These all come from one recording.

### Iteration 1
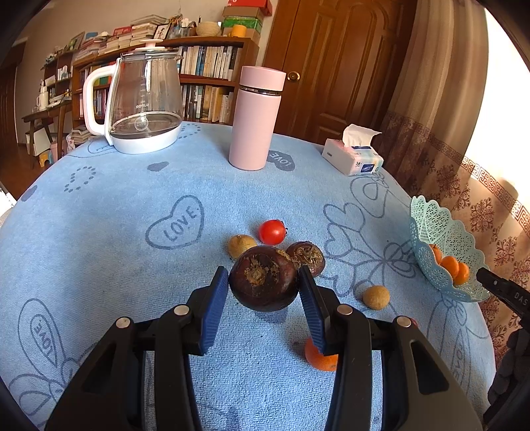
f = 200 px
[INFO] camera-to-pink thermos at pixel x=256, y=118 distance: 26.4cm

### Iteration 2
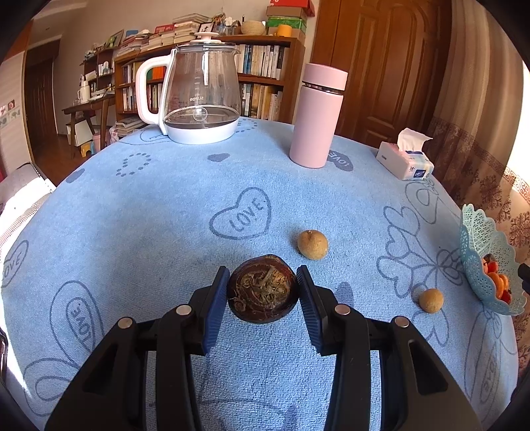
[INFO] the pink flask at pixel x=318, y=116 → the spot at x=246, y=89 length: 100.0cm
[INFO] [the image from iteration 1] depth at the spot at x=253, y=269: 11.5cm
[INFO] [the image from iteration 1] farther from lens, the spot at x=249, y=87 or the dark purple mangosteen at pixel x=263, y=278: the spot at x=249, y=87
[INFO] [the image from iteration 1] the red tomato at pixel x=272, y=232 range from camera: 19.7cm
